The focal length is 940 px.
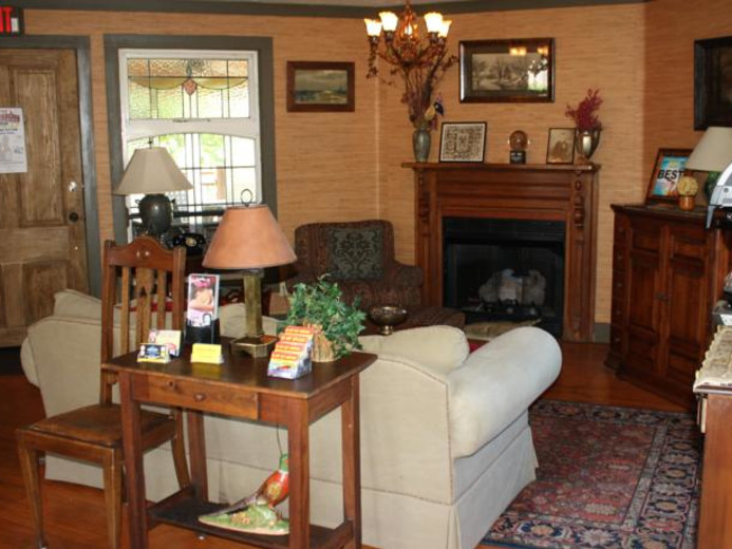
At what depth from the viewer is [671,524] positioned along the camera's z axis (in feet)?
12.9

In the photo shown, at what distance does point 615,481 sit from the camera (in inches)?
174

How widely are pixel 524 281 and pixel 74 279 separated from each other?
3.50 metres

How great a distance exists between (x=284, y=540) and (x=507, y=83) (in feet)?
15.7

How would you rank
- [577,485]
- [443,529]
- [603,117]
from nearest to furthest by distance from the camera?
[443,529], [577,485], [603,117]

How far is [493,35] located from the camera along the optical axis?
286 inches

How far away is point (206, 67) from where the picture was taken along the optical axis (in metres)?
7.37

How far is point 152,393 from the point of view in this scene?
338cm

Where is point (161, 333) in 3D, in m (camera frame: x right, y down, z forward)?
(-0.75, 0.21, 3.44)

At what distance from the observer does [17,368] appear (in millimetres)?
6620

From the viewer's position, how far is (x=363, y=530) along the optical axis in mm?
3726

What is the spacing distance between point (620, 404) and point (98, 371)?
3.05m

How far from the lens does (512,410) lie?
3.73 metres

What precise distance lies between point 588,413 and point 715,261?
1.12m

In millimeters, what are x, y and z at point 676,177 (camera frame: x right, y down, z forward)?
(2088, -650, 6282)

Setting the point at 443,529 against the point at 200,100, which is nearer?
the point at 443,529

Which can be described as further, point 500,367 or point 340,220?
point 340,220

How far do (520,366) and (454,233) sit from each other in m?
3.78

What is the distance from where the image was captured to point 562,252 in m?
7.21

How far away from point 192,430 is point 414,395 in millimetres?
1019

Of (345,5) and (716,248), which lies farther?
(345,5)

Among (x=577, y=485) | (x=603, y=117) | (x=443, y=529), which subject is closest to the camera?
(x=443, y=529)

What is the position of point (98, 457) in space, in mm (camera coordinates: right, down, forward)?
(-1012, 694, 3589)
